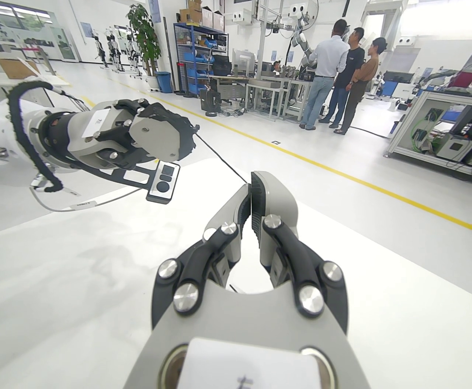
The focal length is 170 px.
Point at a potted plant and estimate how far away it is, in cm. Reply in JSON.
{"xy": [141, 24], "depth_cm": 386.0}
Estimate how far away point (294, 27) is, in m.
3.433
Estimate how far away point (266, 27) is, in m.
3.600
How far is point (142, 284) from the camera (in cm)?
27.7
